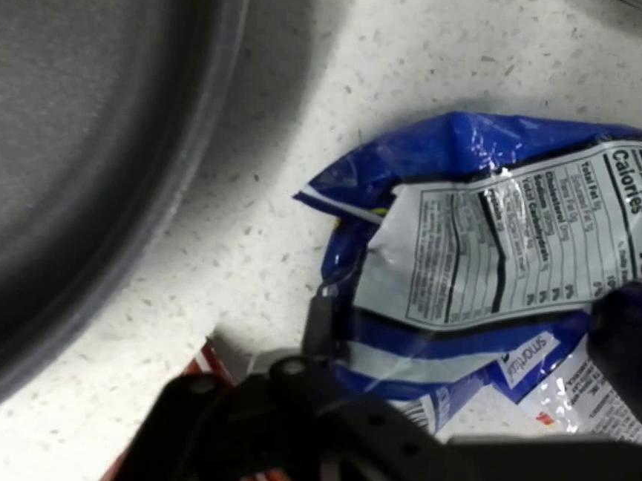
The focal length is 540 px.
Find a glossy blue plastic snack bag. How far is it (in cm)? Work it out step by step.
Pixel: (515, 250)
Edge pixels: (497, 388), (513, 115)
Size in pixels = √((513 - 497)² + (388 - 115)²) = 273 px
Real size ≈ 7.9 cm
Depth = focal length · real size / size in pixels = 540 · 7.9 / 273 = 15.6 cm
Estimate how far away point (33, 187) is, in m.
0.16
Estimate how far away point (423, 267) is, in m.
0.15
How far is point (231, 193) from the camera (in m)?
0.18
